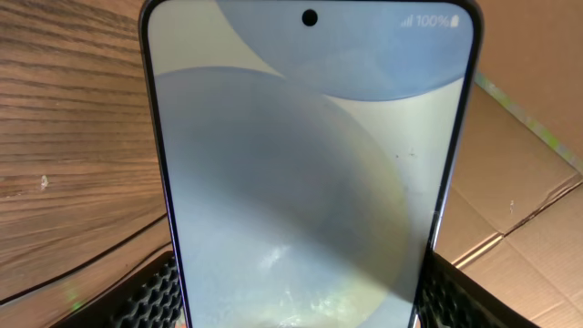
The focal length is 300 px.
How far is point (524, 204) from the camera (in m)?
0.706
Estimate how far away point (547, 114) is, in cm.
57.0
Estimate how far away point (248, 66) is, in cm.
6.4
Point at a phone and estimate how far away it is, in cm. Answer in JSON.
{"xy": [308, 92], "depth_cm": 6.6}
